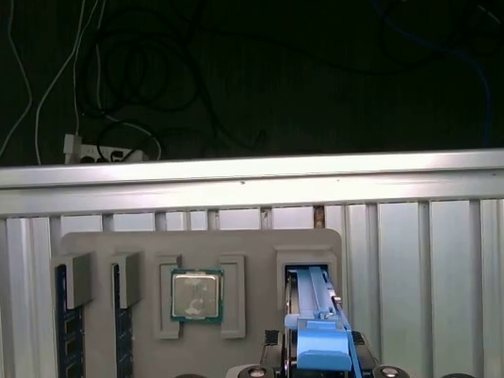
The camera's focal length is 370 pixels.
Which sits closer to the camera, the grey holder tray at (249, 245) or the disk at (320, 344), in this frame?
The disk.

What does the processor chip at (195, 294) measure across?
About 1.4 inches.

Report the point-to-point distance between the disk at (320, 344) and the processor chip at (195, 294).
About 6.2 inches.

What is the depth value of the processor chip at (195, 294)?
About 10.3 inches.

